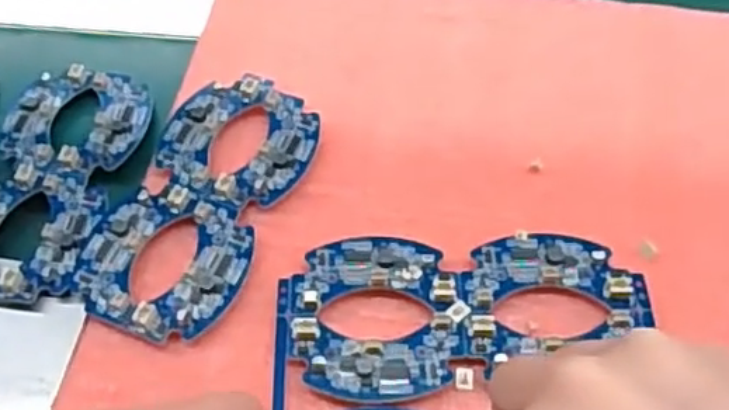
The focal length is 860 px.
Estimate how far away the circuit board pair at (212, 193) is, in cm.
36.6
